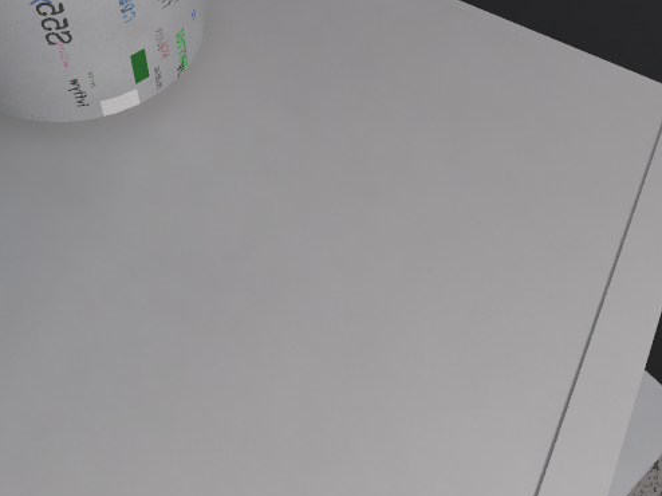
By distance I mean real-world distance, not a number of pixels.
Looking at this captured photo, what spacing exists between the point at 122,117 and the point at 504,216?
0.12 meters

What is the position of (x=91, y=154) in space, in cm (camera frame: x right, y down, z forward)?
(-7.3, -2.9, 24.1)

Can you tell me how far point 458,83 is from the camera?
0.877 ft

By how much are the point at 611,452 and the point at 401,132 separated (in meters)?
0.12

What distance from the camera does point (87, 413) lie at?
0.667 feet

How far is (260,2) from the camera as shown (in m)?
0.28

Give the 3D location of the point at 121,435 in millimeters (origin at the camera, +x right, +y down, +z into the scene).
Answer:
(-53, 48, 201)

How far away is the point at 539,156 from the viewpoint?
25.5 cm

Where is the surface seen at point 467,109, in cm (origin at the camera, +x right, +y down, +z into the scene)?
(4.6, -4.7, 26.2)

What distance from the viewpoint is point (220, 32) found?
10.61 inches

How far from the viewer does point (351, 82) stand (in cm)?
26.4

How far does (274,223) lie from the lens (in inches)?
9.25

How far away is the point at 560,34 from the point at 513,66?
2.421 feet

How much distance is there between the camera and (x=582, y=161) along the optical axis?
0.839 feet

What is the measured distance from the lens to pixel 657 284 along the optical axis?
23.5 centimetres
